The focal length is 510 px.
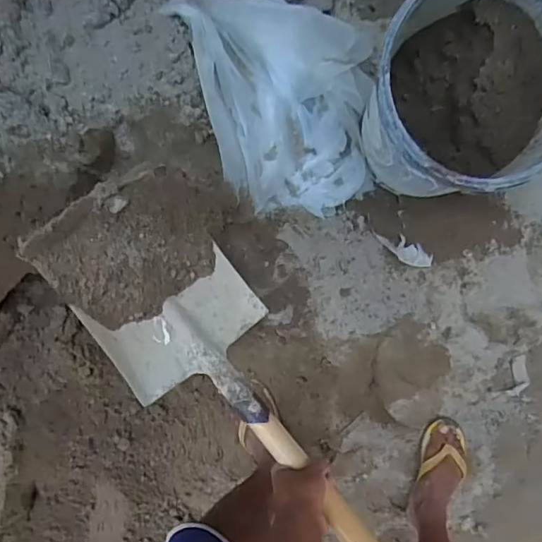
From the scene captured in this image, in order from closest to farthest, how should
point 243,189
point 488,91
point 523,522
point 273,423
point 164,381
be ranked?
point 273,423
point 164,381
point 488,91
point 243,189
point 523,522

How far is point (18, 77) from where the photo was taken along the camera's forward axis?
0.908 m

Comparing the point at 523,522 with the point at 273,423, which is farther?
the point at 523,522

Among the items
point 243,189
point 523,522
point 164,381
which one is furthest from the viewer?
point 523,522

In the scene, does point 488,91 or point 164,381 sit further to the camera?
point 488,91

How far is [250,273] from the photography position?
1026 mm

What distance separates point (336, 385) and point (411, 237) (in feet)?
1.144

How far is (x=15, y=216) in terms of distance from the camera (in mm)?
903

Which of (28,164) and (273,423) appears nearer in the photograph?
(273,423)

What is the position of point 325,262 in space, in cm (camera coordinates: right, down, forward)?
(11.0, -1.6, 103.0)

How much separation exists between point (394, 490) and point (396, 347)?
328 mm

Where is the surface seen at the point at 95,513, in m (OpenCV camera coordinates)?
(-0.392, 0.542, 1.130)

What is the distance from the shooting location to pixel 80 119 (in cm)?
95.0

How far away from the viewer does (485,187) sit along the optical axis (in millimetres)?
745

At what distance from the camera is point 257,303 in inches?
31.16

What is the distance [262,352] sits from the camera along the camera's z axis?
1078mm

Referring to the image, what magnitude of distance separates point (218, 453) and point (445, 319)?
1.901 ft

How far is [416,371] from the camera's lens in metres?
1.104

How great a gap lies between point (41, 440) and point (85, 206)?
57.5 cm

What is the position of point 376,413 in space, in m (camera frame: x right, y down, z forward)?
(0.230, 0.310, 1.103)

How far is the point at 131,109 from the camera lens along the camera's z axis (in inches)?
38.18

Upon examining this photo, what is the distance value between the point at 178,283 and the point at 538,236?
74.6cm
